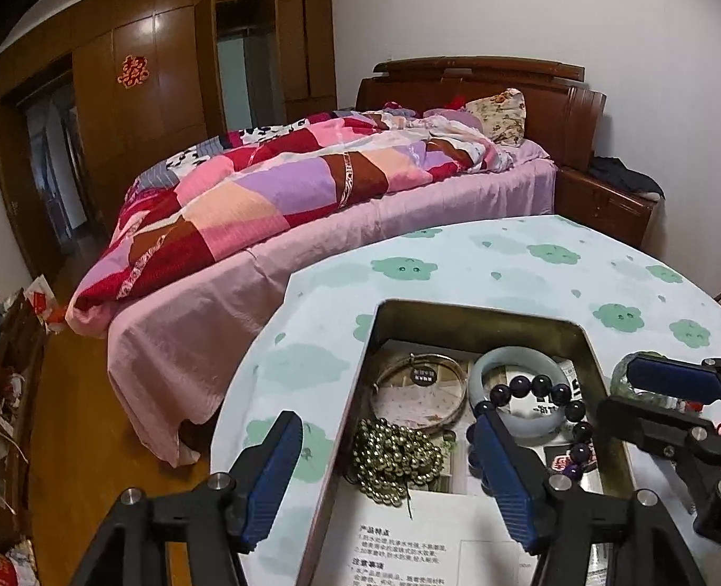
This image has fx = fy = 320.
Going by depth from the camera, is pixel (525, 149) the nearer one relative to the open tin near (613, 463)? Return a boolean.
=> False
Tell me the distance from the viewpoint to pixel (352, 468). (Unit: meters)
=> 0.152 m.
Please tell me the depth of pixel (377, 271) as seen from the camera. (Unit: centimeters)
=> About 32.3 cm.
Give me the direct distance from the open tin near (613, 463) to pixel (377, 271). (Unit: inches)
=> I'd say 10.4 in.
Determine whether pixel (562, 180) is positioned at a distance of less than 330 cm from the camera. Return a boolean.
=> True
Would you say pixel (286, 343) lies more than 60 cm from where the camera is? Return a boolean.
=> False
